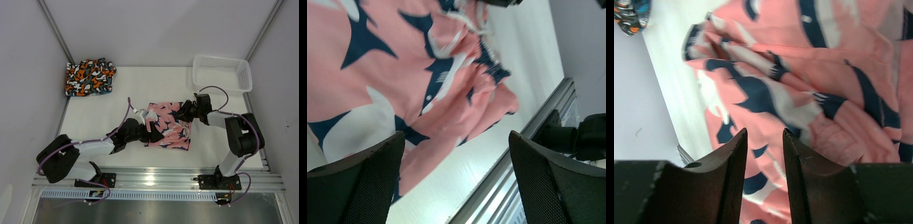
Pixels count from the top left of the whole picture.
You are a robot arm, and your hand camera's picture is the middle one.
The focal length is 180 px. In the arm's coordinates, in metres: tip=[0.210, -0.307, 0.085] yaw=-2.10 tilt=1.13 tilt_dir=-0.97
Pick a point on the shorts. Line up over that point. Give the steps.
Shorts: at (400, 70)
Where the gripper would land: (428, 133)
Offset right in the image ≈ -0.029 m
Offset up in the image ≈ 0.058 m
Image right, in the arm's axes = (cos(yaw), sin(yaw)) = (cos(-2.10), sin(-2.10)) = (-0.505, -0.863)
Image up, in the arm's axes = (-sin(yaw), cos(yaw)) = (0.863, -0.505)
Move = offset right · image right + offset up · image up = -0.029 · (-0.505, -0.863) + 0.058 · (0.863, -0.505) = (0.065, -0.004) m
New position = tip + move = (0.210, -0.307) + (0.065, -0.004) = (0.275, -0.311) m
Length of the move = √(0.065² + (-0.004)²) = 0.065 m
Already lined up (within 0.02 m)? 0.065 ≥ 0.02, so no
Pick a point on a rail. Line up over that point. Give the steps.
Rail: at (530, 127)
Where the gripper would land: (428, 133)
Offset right in the image ≈ 0.299 m
Offset up in the image ≈ 0.007 m
Image right, in the arm's axes = (cos(yaw), sin(yaw)) = (cos(-2.10), sin(-2.10)) = (-0.505, -0.863)
Image up, in the arm's axes = (-sin(yaw), cos(yaw)) = (0.863, -0.505)
Move = offset right · image right + offset up · image up = 0.299 · (-0.505, -0.863) + 0.007 · (0.863, -0.505) = (-0.145, -0.262) m
New position = tip + move = (0.210, -0.307) + (-0.145, -0.262) = (0.065, -0.569) m
Length of the move = √((-0.145)² + (-0.262)²) = 0.299 m
Already lined up (within 0.02 m)? 0.299 ≥ 0.02, so no
